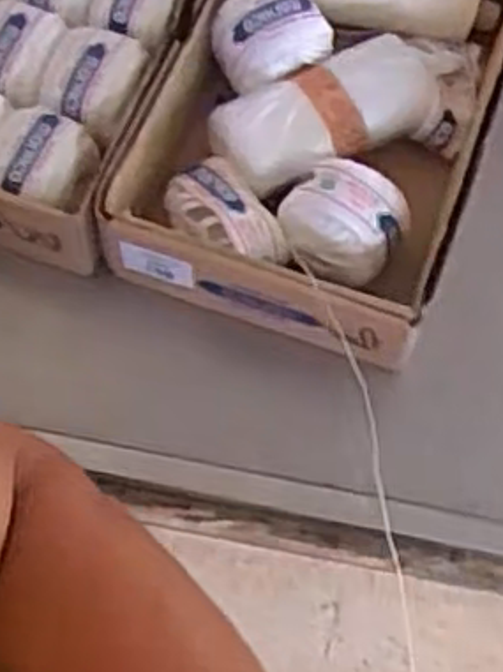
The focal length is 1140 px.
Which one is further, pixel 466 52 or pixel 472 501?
pixel 466 52

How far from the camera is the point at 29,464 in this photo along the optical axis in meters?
0.446

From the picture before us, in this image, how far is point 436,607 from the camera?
0.667 metres

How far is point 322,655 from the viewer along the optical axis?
653 millimetres

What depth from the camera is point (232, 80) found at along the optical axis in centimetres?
71.7

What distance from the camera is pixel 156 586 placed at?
1.388 feet

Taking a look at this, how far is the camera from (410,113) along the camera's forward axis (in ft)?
2.344

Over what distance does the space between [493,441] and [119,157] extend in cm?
28.2

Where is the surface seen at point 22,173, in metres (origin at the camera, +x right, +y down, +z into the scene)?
(-0.133, -0.094, 0.661)

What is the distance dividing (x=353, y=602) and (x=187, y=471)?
0.122m

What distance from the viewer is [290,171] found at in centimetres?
69.2

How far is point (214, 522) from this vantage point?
2.226 ft

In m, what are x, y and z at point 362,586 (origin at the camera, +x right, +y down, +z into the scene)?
(0.065, 0.146, 0.671)

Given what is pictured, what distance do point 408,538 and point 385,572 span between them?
0.078 feet

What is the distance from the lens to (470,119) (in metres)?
0.726

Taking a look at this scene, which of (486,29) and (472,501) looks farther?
(486,29)

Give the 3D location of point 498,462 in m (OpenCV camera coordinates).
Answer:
(0.147, 0.076, 0.683)

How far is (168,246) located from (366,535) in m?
0.208

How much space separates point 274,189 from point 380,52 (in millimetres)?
118

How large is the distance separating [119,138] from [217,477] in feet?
0.693
